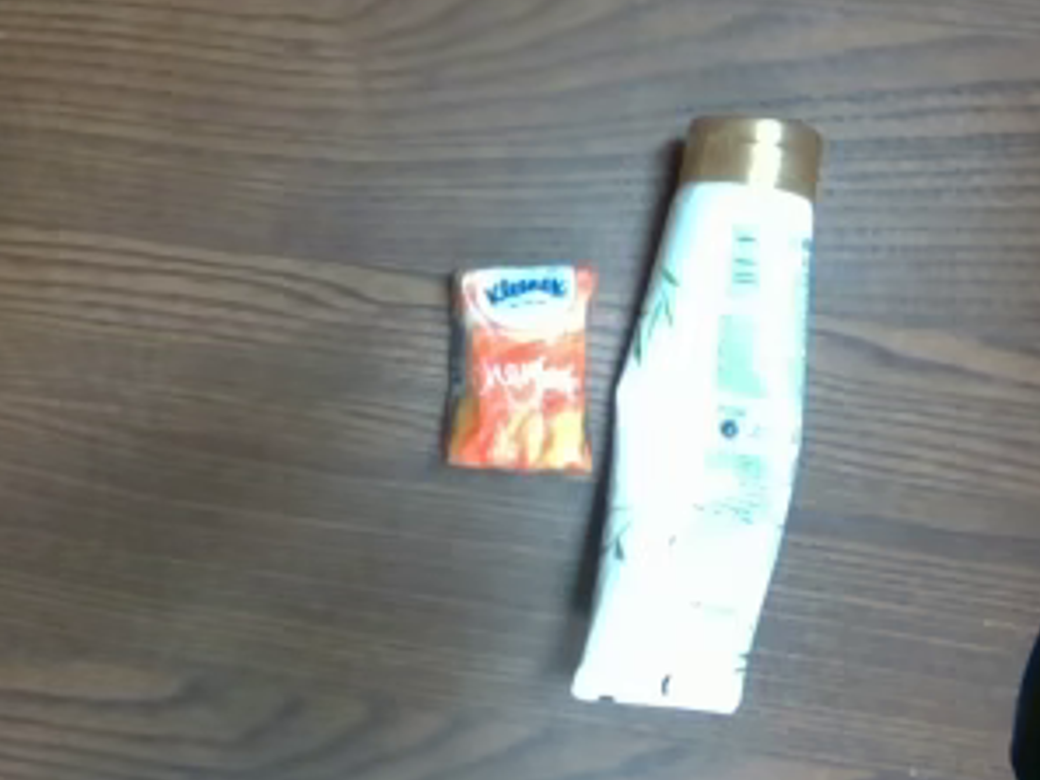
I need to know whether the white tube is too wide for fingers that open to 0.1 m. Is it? Nope.
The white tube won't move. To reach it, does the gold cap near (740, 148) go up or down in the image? Down.
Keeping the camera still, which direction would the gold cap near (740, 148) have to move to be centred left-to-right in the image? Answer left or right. Left.
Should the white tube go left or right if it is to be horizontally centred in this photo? Left.
